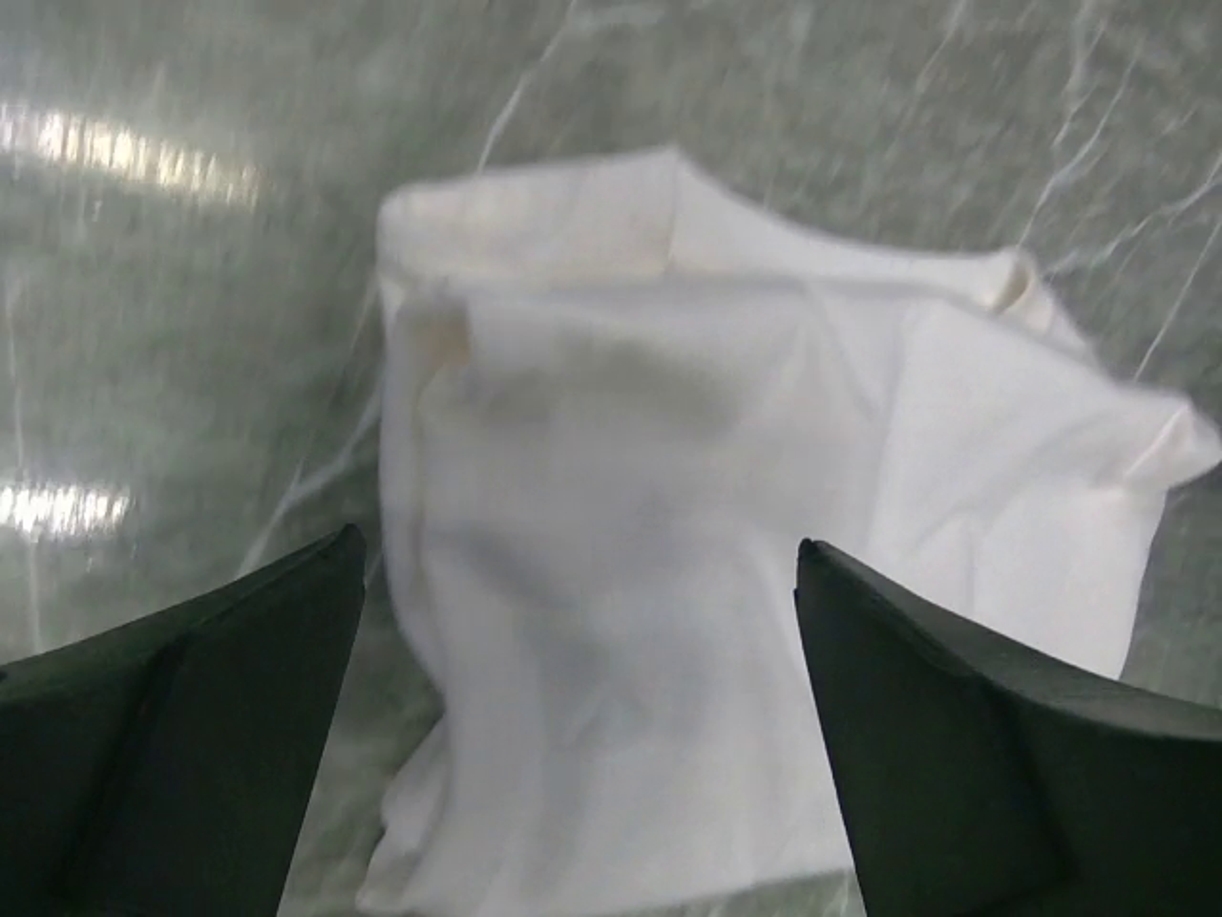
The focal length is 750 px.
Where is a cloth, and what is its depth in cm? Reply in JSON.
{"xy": [655, 383], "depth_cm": 20.6}
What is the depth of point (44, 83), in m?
0.157
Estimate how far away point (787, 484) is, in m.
0.241
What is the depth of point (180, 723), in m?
0.086
